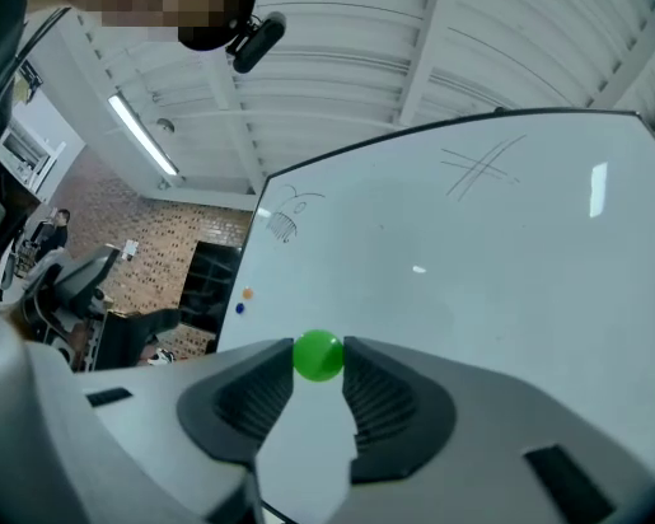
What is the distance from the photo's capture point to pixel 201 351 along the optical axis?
7.018ft

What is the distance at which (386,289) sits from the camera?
310 mm

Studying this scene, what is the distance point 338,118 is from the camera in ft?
3.99

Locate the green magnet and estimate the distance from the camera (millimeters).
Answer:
(319, 354), 111 millimeters

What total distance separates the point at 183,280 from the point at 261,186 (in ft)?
5.08

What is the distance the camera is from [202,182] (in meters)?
2.47

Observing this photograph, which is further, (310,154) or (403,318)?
(310,154)

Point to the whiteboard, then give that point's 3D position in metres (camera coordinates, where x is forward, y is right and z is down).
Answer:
[487, 261], at (0.243, 0.240, 0.004)

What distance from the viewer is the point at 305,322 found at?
36.3 centimetres

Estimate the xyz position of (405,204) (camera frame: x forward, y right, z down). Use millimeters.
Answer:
(339, 147, -107)

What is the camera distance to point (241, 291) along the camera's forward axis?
48.8 cm

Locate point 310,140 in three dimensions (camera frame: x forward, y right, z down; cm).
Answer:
(165.4, -15.7, -118.1)

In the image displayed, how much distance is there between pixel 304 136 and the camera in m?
1.61

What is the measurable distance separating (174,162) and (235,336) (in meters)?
2.96

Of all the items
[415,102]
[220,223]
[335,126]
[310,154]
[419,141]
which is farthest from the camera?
[220,223]

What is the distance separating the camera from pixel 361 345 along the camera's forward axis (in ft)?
0.34

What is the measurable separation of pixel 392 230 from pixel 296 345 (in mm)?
284

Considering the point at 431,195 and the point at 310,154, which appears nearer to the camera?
the point at 431,195

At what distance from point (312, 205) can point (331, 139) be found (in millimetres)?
1542
